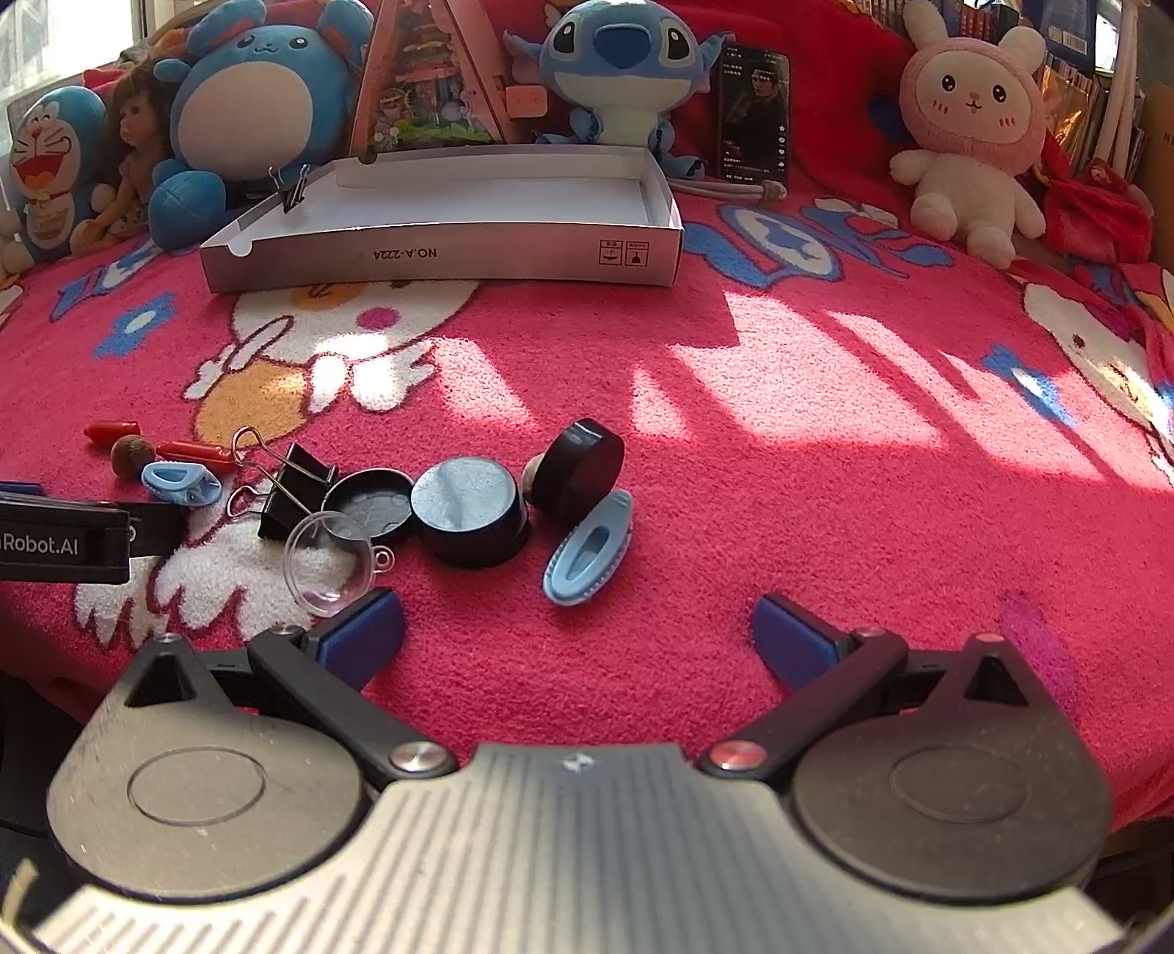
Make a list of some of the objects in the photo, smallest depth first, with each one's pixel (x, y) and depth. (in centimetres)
- light blue plastic clip: [586, 559]; 15.6 cm
- black round cap: [469, 512]; 15.6 cm
- black round cap: [583, 464]; 15.9 cm
- light blue plastic clip: [188, 484]; 16.2 cm
- black binder clip: [298, 490]; 16.6 cm
- brown ball: [130, 454]; 16.9 cm
- black round cap: [378, 500]; 17.5 cm
- red marker: [219, 460]; 17.9 cm
- blue stuffed toy: [256, 99]; 35.9 cm
- black binder clip: [292, 194]; 36.2 cm
- blue stuffed toy: [624, 65]; 37.3 cm
- white cardboard box lid: [538, 184]; 42.7 cm
- black smartphone: [754, 83]; 44.1 cm

